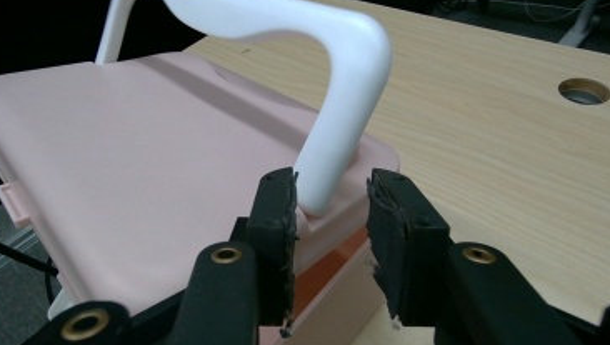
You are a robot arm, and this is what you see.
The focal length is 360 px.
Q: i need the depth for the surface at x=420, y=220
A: 2.9 inches
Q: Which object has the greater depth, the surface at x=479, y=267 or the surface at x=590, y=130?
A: The surface at x=590, y=130
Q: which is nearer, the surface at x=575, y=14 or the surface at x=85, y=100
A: The surface at x=85, y=100
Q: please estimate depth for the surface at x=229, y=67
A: 22.0 inches
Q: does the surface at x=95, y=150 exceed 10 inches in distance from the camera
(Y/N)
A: N
